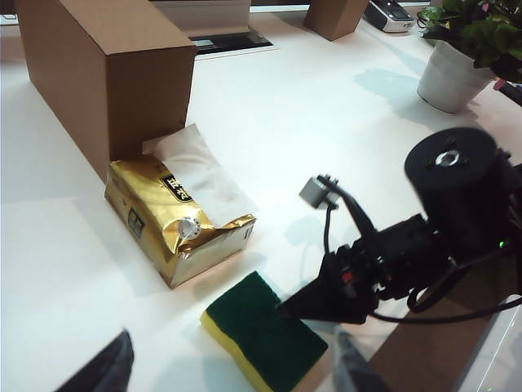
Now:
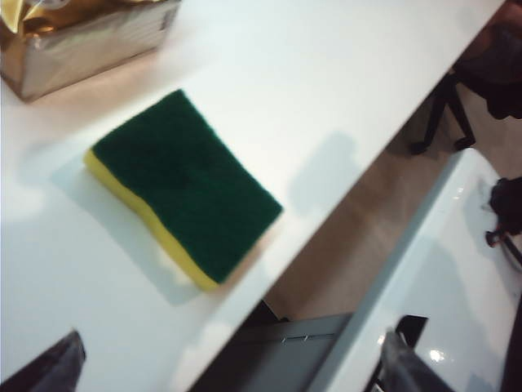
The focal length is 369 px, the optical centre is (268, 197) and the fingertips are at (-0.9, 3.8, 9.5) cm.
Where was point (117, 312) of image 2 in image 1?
out of view
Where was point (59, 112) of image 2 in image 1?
[188, 292]
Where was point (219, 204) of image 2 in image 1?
[281, 342]
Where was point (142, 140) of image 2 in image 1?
[233, 302]
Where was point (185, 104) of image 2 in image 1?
[258, 279]
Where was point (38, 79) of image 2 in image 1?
[180, 275]
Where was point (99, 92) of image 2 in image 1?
[210, 279]
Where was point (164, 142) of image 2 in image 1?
[245, 303]
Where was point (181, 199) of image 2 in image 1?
[256, 339]
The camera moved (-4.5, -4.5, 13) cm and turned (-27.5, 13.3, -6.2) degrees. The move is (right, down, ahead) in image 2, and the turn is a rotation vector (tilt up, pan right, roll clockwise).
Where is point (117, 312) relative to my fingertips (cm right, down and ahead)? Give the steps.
In image 1: out of view, so can't triangulate
Depth ≈ 20.3 cm
Right of the camera = (x − centre x) × depth / focal length = (117 − 268) × 20.3 / 369 = -8.3 cm
Down from the camera = (y − centre y) × depth / focal length = (312 − 197) × 20.3 / 369 = 6.3 cm
From the fingertips = (right, down, depth) − fingertips = (-8.3, 6.3, 20.3) − (-0.9, 3.8, 9.5) = (-7.4, 2.5, 10.8) cm
Between the fingers? no
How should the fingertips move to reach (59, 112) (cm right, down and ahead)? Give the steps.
In image 1: (188, 292)
Lens distortion: small
With the camera's turn undone = (188, 292) rotated by (27.5, -13.3, 6.2) degrees = (90, 96)
Disparity in x = 90 − 59 = 31 px
Pixels from centre = 90 − 268 = -178 px
Depth = (focal length × move right − pixels from centre × move ahead) / disparity = (369 × (-4.5) − (-178) × 13) / 31 = (-1660.5 − (-2314)) / 31 = 653.5 / 31 = 21.1 cm
Right of the camera = (x − centre x) × depth / focal length = (59 − 268) × 21.1 / 369 = -12.0 cm
Down from the camera = (y − centre y) × depth / focal length = (112 − 197) × 21.1 / 369 = -4.9 cm
From the fingertips = (right, down, depth) − fingertips = (-12.0, -4.9, 21.1) − (-0.9, 3.8, 9.5) = (-11.1, -8.7, 11.6) cm
Between the fingers? no
